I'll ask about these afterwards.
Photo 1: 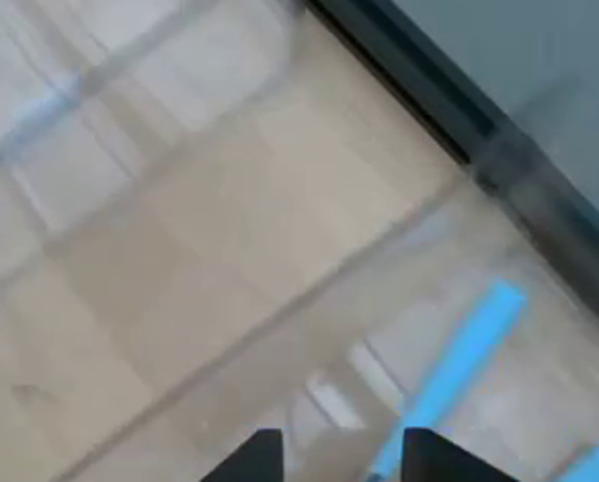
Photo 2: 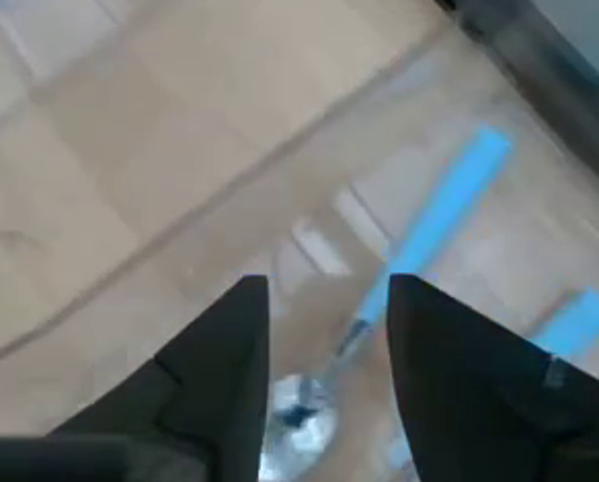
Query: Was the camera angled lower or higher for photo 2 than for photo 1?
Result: lower
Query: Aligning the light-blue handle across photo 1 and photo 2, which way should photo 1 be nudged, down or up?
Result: up
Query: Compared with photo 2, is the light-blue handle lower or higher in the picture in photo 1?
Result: lower
